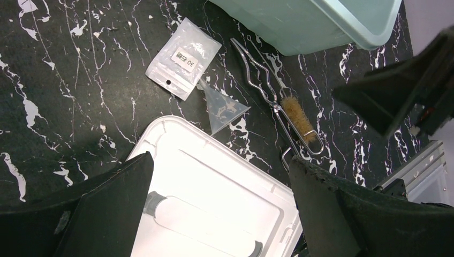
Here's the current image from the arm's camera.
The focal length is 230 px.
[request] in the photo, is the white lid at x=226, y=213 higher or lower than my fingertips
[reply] lower
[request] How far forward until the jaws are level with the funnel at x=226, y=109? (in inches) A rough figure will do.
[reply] 6 in
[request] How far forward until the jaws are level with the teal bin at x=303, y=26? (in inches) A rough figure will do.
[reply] 7 in
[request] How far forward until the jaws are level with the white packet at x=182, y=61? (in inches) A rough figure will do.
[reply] 7 in
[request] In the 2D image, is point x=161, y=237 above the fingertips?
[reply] no
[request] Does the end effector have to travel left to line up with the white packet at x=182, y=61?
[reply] yes
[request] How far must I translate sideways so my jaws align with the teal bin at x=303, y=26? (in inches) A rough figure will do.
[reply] 4 in to the right
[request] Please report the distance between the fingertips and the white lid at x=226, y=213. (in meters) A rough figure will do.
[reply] 0.21 m
